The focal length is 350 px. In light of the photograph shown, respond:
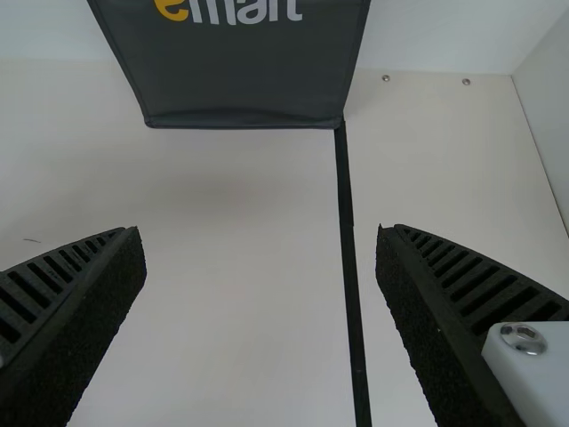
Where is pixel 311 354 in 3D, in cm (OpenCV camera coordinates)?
(3.0, 16.2, 40.1)

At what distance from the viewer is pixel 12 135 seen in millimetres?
507

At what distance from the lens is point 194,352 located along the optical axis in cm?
39.5

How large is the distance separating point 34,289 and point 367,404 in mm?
388

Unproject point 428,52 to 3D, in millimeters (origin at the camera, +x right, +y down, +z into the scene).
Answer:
(234, -263, 568)

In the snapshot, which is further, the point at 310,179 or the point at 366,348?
the point at 310,179

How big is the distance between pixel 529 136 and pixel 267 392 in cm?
54.9

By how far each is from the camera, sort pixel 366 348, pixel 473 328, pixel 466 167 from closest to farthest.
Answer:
1. pixel 473 328
2. pixel 366 348
3. pixel 466 167

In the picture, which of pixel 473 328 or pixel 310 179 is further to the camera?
pixel 310 179

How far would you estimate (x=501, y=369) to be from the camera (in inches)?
2.38

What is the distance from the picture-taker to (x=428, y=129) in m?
0.548

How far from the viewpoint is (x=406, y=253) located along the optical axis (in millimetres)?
97

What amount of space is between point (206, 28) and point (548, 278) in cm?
52.1

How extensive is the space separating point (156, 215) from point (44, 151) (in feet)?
0.657

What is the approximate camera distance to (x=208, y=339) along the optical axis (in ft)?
1.320

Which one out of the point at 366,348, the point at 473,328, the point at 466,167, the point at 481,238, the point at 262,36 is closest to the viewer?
the point at 473,328

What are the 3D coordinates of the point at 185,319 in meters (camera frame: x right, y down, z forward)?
(-0.118, 0.125, 0.410)

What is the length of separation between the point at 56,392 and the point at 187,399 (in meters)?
0.353

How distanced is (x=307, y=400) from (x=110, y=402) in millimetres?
211

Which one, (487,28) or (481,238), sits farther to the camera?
(487,28)

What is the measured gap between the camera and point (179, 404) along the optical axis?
14.67 inches

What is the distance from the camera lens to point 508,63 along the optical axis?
0.589m

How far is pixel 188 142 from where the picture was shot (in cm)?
51.5
